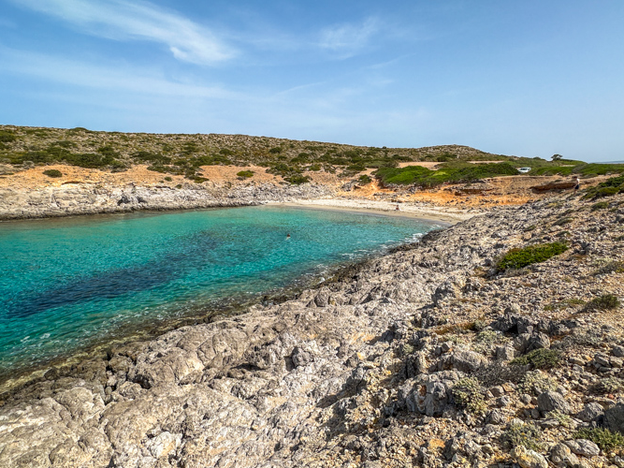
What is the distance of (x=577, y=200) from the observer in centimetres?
2476

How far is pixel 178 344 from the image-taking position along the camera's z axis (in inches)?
423

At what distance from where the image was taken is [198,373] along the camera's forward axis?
31.2 ft

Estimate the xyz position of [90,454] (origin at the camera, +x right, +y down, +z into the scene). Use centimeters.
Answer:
(-488, 485, 685)

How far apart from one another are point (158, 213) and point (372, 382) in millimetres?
46350

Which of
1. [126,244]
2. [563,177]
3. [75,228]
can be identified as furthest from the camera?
[563,177]

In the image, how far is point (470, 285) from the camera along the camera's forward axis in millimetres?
12911

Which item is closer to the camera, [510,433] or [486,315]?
[510,433]

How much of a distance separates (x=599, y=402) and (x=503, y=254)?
1179 centimetres

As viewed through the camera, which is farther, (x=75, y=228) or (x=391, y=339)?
(x=75, y=228)

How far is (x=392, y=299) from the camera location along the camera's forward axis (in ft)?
42.4

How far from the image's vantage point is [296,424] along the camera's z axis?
7194 millimetres

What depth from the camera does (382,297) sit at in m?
13.2

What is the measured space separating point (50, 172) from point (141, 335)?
4832 cm

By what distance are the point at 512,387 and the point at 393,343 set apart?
12.4 feet

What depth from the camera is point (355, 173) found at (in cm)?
6672

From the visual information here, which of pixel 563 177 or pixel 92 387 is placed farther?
pixel 563 177

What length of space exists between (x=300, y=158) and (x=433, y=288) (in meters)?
68.2

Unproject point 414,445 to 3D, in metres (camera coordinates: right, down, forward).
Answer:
(1.87, 3.84, 5.59)

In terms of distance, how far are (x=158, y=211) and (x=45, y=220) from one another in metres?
13.5

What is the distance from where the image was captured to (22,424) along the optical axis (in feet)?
24.9

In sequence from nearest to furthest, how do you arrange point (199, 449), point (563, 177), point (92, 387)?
point (199, 449)
point (92, 387)
point (563, 177)

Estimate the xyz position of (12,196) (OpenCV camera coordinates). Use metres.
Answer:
(-39.39, -4.97, 41.10)
